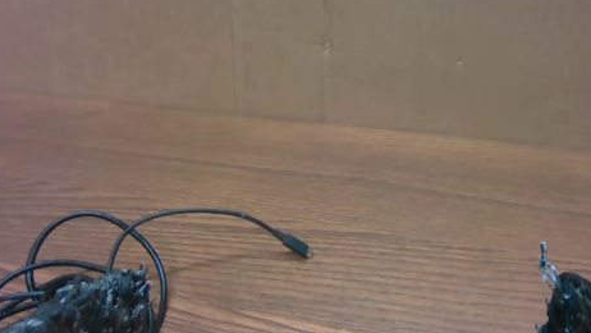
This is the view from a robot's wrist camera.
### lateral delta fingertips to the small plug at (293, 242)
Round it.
0.05 metres to the left

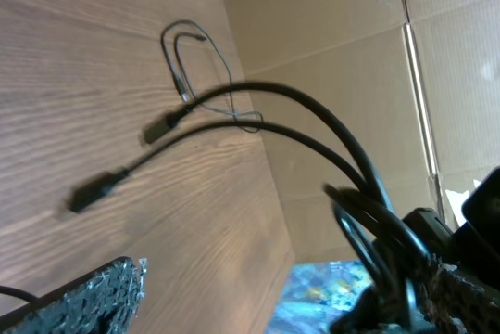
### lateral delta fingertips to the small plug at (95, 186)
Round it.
0.22 metres to the left

